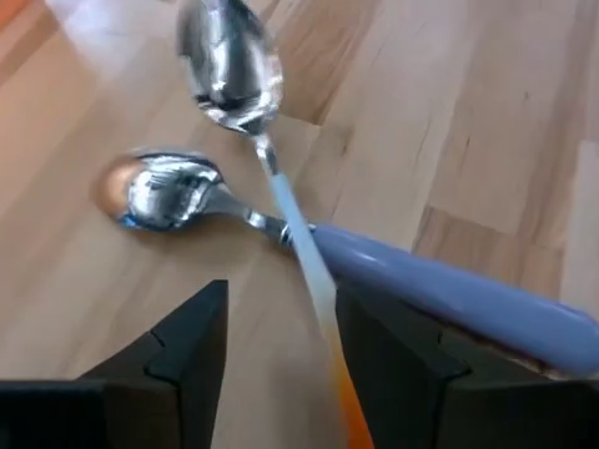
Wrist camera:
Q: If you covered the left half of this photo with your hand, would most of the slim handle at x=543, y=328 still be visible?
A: yes
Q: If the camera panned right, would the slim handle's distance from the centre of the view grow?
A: no
